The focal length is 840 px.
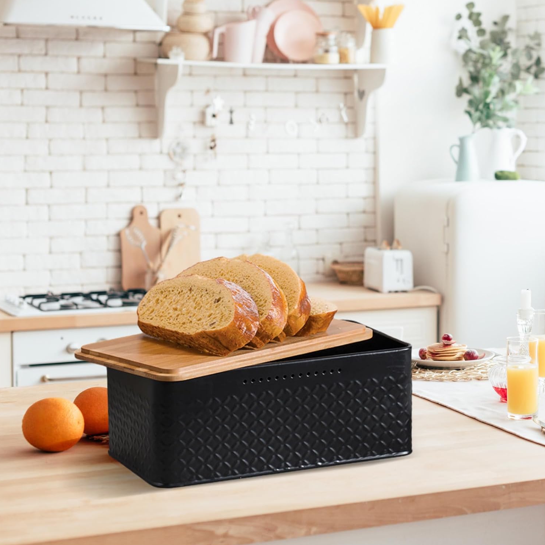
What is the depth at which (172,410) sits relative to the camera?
51.2 inches

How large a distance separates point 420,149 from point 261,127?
2.67 feet

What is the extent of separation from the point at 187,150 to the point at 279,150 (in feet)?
1.49

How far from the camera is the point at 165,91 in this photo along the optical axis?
3667 millimetres

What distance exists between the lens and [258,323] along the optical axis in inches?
53.0

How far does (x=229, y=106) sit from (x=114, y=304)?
1.13 m

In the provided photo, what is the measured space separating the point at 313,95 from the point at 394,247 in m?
0.85

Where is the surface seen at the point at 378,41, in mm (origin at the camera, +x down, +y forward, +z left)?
(-1057, 3842, -486)

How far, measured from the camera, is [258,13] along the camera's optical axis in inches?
148

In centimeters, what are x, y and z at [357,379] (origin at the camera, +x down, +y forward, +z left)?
(18, 141, -14)

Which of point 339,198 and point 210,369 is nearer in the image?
point 210,369

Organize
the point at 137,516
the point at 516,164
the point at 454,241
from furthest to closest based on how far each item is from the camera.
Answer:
the point at 516,164
the point at 454,241
the point at 137,516

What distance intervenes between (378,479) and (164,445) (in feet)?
1.12

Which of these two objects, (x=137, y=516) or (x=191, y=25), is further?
(x=191, y=25)

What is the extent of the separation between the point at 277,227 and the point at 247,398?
9.02 feet

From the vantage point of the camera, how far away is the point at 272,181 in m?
4.03

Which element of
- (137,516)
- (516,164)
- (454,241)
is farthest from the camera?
(516,164)

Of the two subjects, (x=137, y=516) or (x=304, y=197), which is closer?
(x=137, y=516)

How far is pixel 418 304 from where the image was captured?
3.66 m

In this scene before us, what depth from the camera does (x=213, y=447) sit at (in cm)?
133

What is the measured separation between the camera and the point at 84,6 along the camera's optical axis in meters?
3.23

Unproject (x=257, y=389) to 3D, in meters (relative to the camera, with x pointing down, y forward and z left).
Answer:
(0.19, 1.34, 0.02)

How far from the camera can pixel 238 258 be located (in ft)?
5.15
